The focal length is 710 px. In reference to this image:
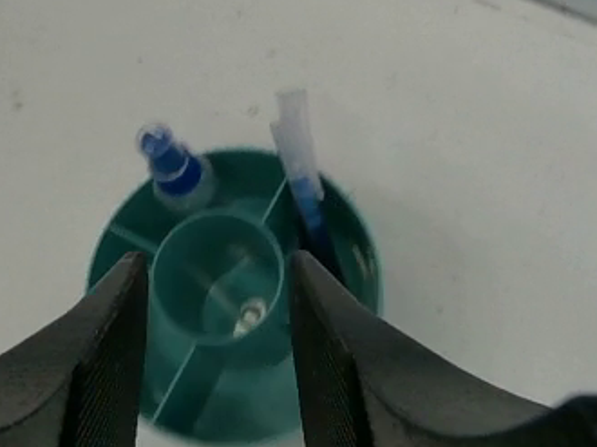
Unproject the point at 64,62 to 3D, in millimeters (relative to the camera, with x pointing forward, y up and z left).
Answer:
(517, 122, 178)

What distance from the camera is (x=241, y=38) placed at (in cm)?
50.4

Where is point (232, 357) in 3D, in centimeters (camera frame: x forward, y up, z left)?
(34.9, -6.4, 3.3)

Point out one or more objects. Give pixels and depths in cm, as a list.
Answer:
- organiser (353, 259): 36.1 cm
- white pen (295, 161): 34.7 cm
- blue-capped pen (170, 165): 32.0 cm

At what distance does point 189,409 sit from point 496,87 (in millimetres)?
281

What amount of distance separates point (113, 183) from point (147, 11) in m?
0.141

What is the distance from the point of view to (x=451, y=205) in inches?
17.68

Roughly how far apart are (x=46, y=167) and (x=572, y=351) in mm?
355

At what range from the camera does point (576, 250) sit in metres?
0.433

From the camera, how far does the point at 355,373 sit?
0.088 meters

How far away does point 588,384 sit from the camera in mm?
410

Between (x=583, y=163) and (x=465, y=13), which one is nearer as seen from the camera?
(x=583, y=163)

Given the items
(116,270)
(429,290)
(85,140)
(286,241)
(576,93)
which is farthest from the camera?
(85,140)

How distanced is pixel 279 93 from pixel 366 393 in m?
0.421

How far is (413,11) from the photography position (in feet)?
1.625

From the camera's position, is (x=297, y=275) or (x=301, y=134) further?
(x=301, y=134)

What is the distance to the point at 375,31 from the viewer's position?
494 millimetres

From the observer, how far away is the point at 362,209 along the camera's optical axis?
45.5cm
